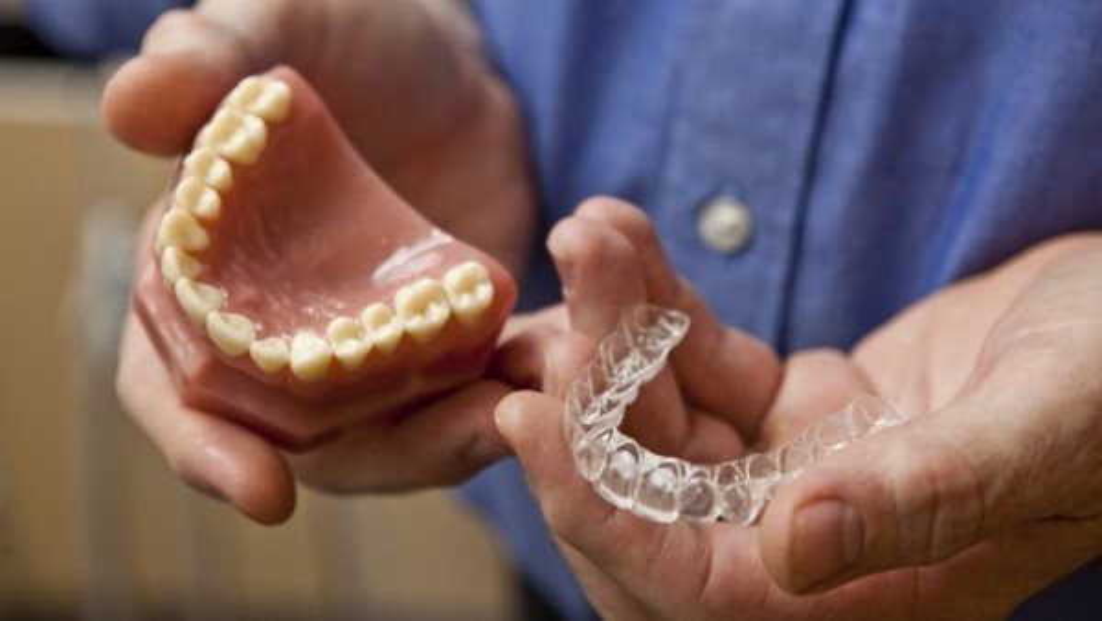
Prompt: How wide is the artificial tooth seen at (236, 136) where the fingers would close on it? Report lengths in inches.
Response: 0.4

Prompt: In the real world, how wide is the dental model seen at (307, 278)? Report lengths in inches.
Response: 2.3

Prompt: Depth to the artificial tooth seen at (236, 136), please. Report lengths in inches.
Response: 15.5

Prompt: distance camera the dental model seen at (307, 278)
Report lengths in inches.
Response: 15.8

